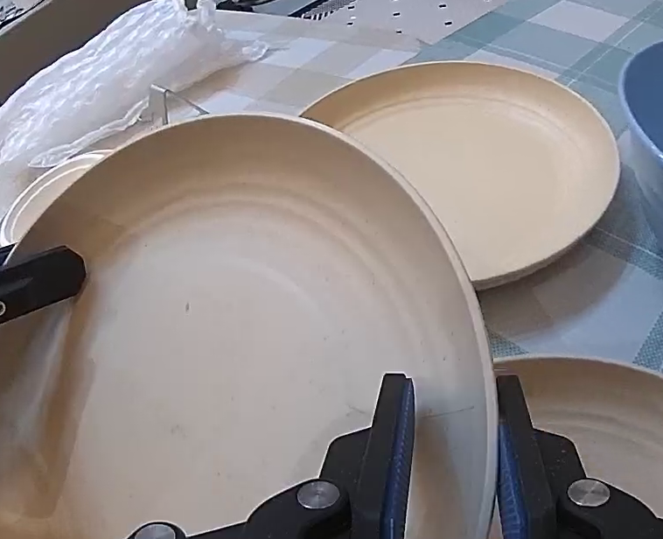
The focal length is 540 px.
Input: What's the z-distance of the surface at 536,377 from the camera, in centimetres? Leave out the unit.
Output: 18.6
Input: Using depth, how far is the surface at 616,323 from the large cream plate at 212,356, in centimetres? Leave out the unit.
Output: 18.5
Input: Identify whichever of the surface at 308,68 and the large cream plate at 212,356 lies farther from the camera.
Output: surface at 308,68
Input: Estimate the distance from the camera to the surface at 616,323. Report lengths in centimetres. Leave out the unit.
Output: 23.1
